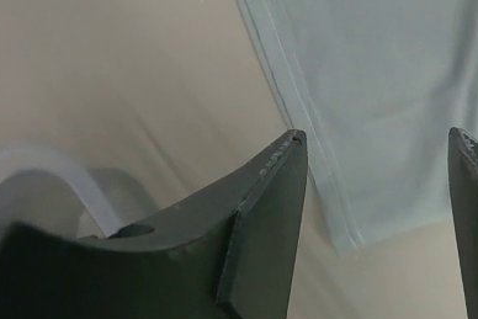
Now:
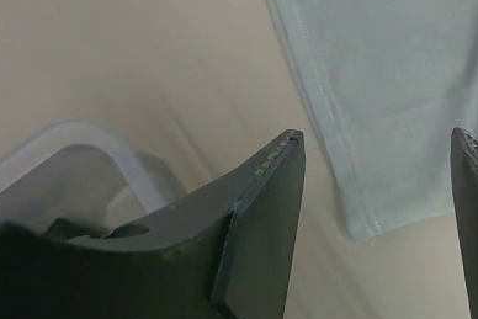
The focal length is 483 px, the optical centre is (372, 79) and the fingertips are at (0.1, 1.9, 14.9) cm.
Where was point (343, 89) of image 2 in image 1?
[321, 92]
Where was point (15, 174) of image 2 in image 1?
out of view
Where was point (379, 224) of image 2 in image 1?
[363, 236]
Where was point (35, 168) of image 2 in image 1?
out of view
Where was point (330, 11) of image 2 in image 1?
[305, 8]
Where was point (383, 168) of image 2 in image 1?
[366, 176]
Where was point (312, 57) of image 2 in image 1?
[286, 58]
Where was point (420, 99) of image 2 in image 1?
[404, 101]
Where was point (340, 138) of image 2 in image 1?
[320, 145]
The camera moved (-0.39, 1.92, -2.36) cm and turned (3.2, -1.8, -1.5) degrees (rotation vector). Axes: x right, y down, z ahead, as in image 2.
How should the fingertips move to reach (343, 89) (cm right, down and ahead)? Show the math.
In image 1: (321, 92)
Lens distortion: small
With the camera's turn undone = (321, 92) rotated by (-3.2, 1.8, 1.5) degrees = (335, 118)
Disparity in y = 118 - 89 = 29 px
Pixels from centre = 118 - 79 = 39 px
Depth = (focal length * move down - pixels from centre * move ahead) / disparity = (483 * 1.92 - 39 * (-2.36)) / 29 = (927.36 - (-92.04)) / 29 = 1019.4 / 29 = 35.2 cm
Right of the camera = (x - centre x) * depth / focal length = (343 - 372) * 35.2 / 483 = -2.1 cm
Down from the camera = (y - centre y) * depth / focal length = (89 - 79) * 35.2 / 483 = 0.7 cm
Offset = (right, down, depth) - fingertips = (-2.1, 0.7, 35.2) - (0.1, 1.9, 14.9) = (-2.2, -1.2, 20.3) cm
If I closed now, would that point be between the fingertips? no
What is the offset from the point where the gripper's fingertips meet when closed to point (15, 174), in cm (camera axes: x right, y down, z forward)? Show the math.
In image 1: out of view, so can't triangulate
Depth by eye ~ 27.6 cm
Right of the camera ~ -20.7 cm
Down from the camera ~ 5.5 cm
Offset = (right, down, depth) - fingertips = (-20.7, 5.5, 27.6) - (0.1, 1.9, 14.9) = (-20.8, 3.6, 12.7) cm
If I closed now, would that point be between the fingertips? no
